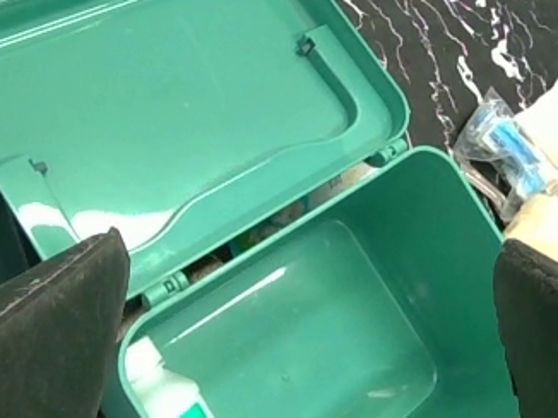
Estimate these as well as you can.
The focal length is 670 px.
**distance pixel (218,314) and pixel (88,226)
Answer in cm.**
13.5 centimeters

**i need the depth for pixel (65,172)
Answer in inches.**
12.7 inches

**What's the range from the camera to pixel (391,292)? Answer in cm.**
47.7 centimeters

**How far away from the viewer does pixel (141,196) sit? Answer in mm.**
330 millimeters

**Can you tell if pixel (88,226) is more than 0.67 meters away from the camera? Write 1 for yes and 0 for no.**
0

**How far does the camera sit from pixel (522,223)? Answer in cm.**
50.5 centimeters

